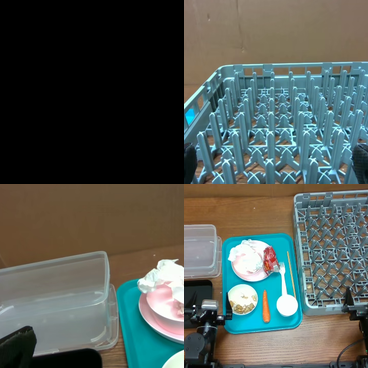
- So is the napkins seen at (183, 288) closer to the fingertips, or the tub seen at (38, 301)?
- the napkins
